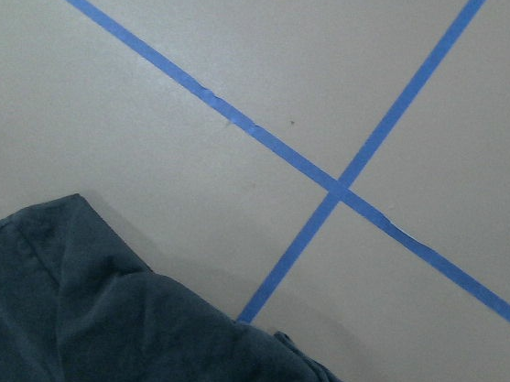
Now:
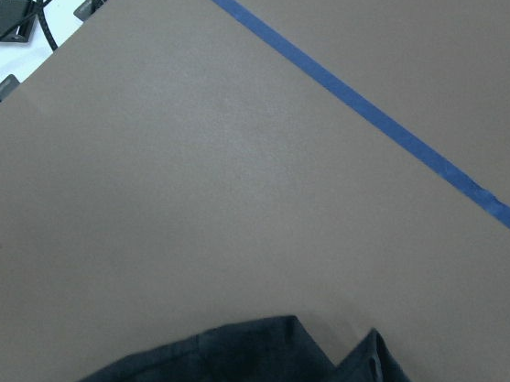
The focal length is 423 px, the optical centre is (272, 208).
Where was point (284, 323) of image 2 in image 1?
[71, 198]
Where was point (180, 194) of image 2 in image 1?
out of view
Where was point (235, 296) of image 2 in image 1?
[38, 184]
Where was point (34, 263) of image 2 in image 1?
out of view
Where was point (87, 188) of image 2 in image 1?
out of view
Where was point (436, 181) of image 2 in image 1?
[174, 86]
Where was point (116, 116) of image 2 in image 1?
out of view
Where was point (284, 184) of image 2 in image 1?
[69, 100]
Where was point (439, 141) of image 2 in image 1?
[177, 56]
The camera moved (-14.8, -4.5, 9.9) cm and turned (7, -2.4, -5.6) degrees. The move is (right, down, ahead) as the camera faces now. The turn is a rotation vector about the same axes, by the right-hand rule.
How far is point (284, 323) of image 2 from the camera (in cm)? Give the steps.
In image 1: (71, 198)
Lens distortion: small
Corrected for the turn = (71, 198) rotated by (-7, 2.4, 5.6) degrees = (91, 231)
Parallax in x = 91 − 284 = -193 px
Pixels from centre = 91 − 272 = -181 px
Depth = (focal length × move right − pixels from centre × move ahead) ÷ parallax = (423 × (-14.8) − (-181) × 9.9) ÷ (-193) = (-6260.4 − (-1791.9)) ÷ (-193) = -4468.5 ÷ (-193) = 23.2 cm
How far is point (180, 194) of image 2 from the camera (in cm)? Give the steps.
In image 1: out of view, so can't triangulate
Depth by eye ≈ 26.0 cm
